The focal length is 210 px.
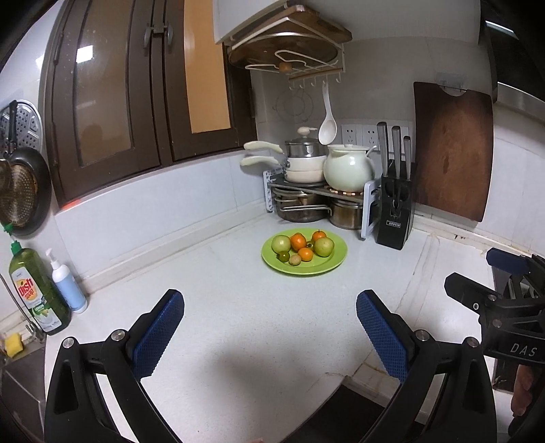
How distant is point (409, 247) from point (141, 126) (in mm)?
861

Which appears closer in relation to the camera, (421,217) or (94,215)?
(94,215)

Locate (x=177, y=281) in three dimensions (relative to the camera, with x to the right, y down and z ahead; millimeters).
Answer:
(-231, 125, 478)

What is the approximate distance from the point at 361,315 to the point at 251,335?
0.910ft

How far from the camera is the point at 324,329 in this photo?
0.322 meters

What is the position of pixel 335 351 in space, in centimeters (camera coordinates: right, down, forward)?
(10.2, 18.7, 27.9)

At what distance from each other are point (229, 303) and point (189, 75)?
71.7 centimetres

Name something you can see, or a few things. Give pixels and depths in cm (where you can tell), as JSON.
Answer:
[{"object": "green plate", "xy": [326, 267], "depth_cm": 45.4}, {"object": "black knife block", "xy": [395, 212], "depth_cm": 48.0}, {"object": "pump bottle", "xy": [68, 286]}, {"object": "wooden cutting board", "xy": [453, 153]}]

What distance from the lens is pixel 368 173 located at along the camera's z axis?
0.512 m

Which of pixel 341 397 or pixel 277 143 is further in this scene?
pixel 277 143

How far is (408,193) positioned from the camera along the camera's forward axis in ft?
1.353

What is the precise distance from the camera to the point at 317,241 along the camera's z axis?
0.510 m

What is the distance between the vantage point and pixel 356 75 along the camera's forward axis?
528mm

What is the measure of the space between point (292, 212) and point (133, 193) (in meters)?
0.504

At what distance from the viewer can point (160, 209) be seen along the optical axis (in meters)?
0.552

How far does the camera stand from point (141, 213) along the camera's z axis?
1.681 ft

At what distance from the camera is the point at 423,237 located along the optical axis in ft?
1.761

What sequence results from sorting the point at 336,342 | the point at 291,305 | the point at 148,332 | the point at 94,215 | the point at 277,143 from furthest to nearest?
the point at 277,143 → the point at 94,215 → the point at 291,305 → the point at 336,342 → the point at 148,332
